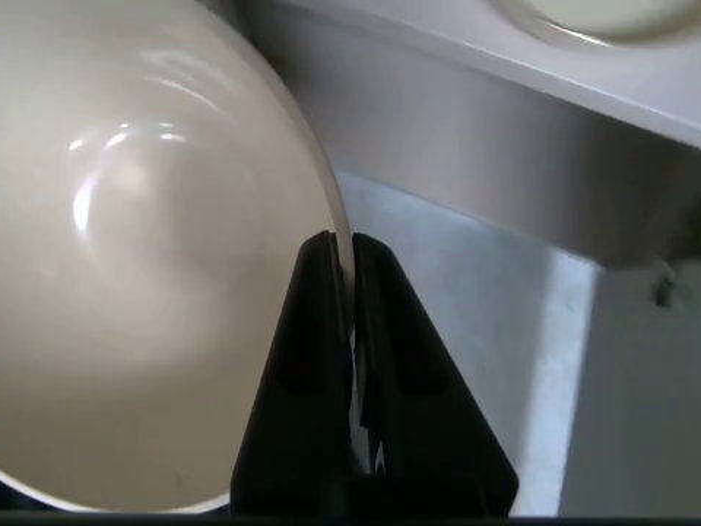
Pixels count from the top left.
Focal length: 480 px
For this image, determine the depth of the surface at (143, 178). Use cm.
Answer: 17.8cm.
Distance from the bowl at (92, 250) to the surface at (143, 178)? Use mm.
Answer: 36mm.
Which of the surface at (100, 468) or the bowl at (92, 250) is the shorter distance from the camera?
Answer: The surface at (100, 468).
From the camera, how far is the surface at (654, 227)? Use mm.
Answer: 479mm.
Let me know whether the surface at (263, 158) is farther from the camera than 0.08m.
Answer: Yes.
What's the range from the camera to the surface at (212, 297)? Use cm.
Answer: 18.3cm.
